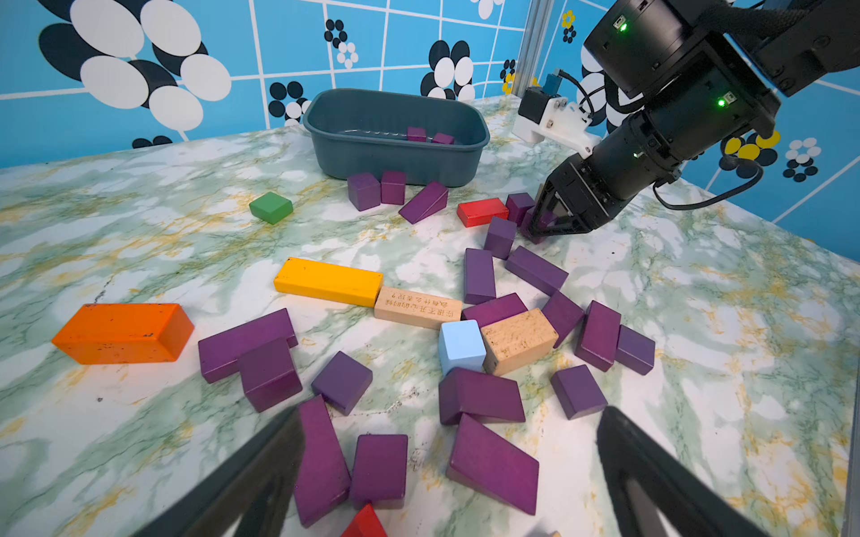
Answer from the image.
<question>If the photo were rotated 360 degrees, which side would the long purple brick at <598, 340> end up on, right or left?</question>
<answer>right</answer>
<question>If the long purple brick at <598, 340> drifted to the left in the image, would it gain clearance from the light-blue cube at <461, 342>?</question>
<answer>no</answer>
